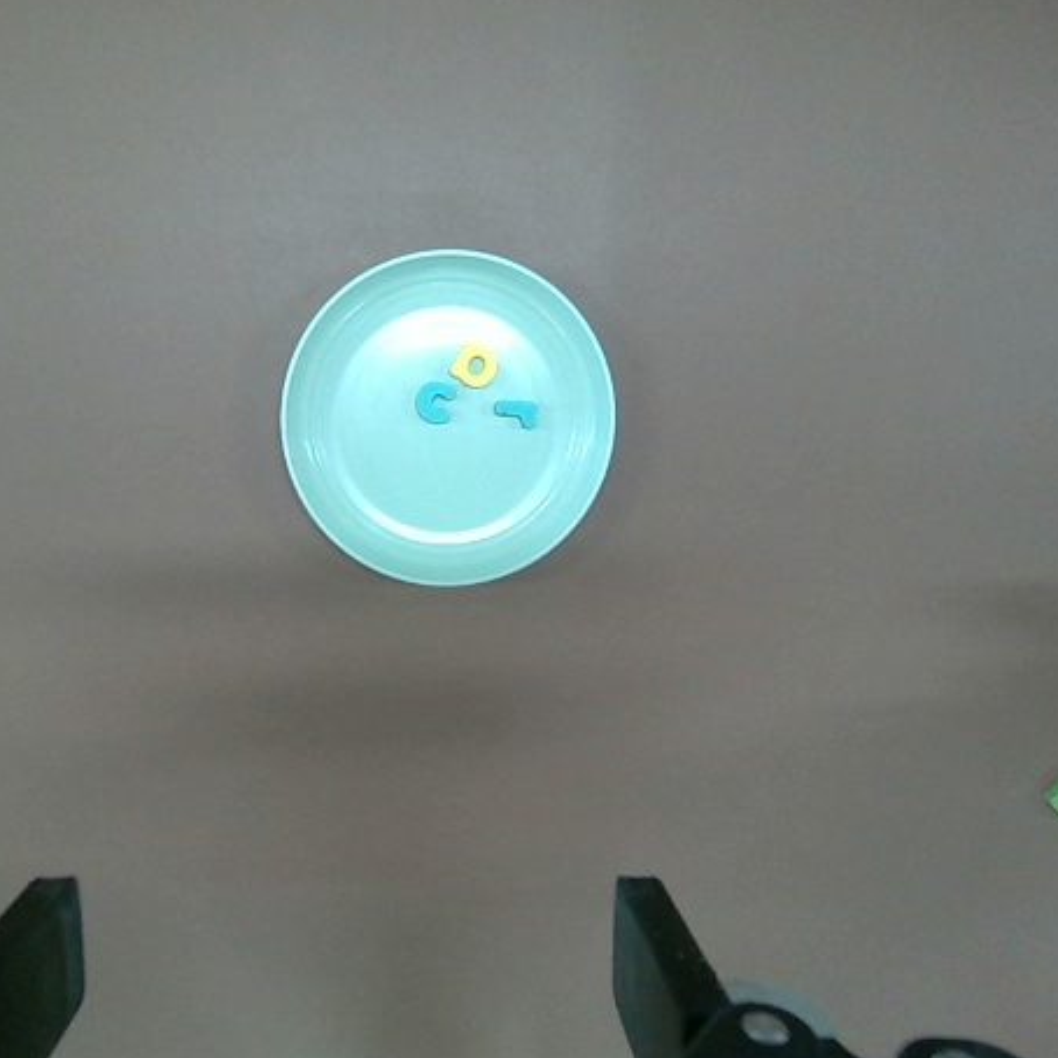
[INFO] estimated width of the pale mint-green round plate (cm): 19.6
